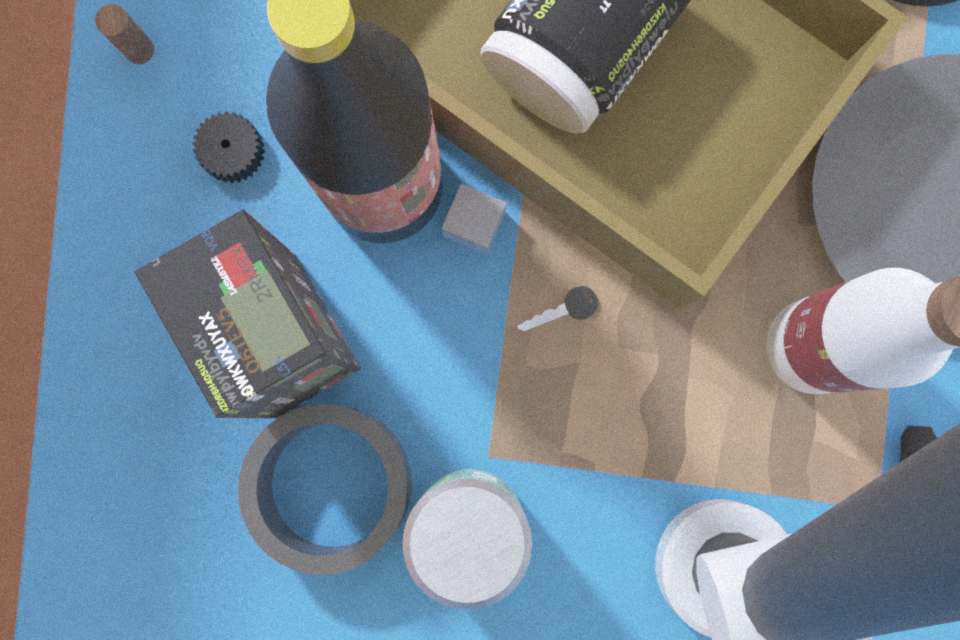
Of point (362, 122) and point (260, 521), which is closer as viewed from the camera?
point (362, 122)

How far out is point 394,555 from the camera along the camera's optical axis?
2.241ft

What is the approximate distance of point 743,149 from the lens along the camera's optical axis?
70.2cm

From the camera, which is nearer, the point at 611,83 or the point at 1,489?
the point at 611,83

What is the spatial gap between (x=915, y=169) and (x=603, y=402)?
24.6 centimetres

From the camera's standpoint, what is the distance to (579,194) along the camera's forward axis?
2.056ft

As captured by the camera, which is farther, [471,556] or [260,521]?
[260,521]

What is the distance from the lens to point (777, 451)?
687mm

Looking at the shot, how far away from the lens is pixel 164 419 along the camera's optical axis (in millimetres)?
691

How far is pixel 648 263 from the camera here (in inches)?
25.21

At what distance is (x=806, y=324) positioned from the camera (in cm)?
60.9

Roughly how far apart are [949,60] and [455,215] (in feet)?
1.057

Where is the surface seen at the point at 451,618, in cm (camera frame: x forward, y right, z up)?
(68.0, -1.7, -18.3)

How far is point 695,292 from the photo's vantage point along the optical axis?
0.627 meters

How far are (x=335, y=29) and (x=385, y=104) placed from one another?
3.29 inches

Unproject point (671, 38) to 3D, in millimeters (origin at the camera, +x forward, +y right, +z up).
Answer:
(709, 122, 180)

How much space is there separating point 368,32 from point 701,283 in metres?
0.242
